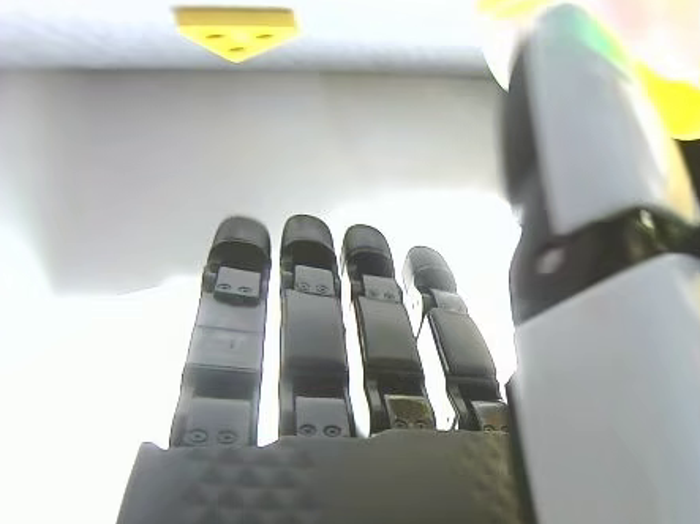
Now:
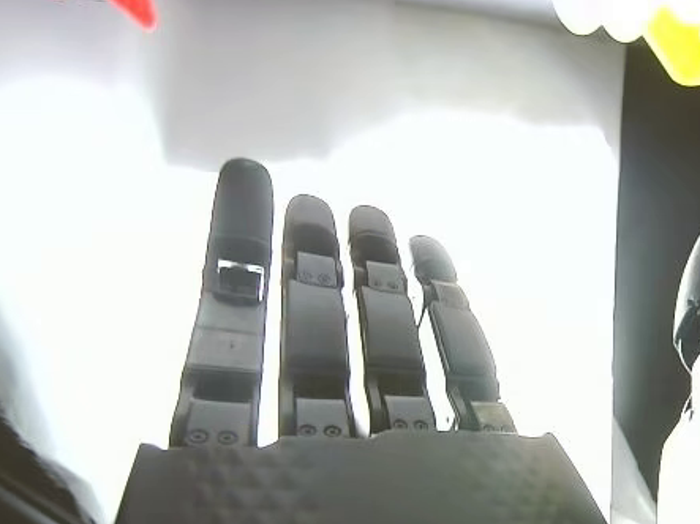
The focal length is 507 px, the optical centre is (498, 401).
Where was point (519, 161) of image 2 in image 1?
[496, 232]
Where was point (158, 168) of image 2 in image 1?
[54, 301]
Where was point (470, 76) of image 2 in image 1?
[428, 143]
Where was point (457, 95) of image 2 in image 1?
[415, 167]
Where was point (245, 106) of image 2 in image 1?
[155, 215]
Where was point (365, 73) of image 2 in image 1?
[300, 157]
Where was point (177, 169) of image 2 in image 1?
[78, 300]
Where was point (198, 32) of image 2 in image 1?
[89, 139]
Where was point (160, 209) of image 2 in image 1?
[61, 348]
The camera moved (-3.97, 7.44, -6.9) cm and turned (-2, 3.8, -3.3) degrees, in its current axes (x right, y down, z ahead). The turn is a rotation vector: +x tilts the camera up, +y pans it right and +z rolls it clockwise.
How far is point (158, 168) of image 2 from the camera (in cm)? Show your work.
Match in image 1: (54, 301)
Lens distortion: too large to triangulate
Depth by eye ≈ 32.2 cm
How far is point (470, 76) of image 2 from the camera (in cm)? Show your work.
Match in image 1: (428, 143)
Lens distortion: too large to triangulate
Depth by eye ≈ 43.1 cm
